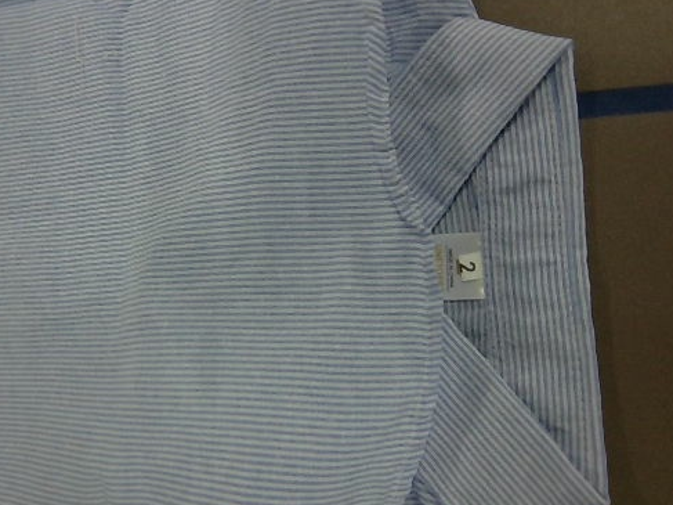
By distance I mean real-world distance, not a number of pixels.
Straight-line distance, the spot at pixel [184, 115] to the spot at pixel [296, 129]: 5.2 cm.
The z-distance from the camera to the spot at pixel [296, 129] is 24.9 cm.
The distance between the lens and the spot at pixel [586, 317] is 23.2 cm.
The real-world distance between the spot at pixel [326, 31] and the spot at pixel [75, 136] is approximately 13.0 cm.
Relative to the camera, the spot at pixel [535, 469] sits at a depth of 22.7 cm.
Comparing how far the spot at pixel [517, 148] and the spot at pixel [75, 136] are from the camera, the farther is the spot at pixel [75, 136].
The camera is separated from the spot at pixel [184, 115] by 26.5 cm.
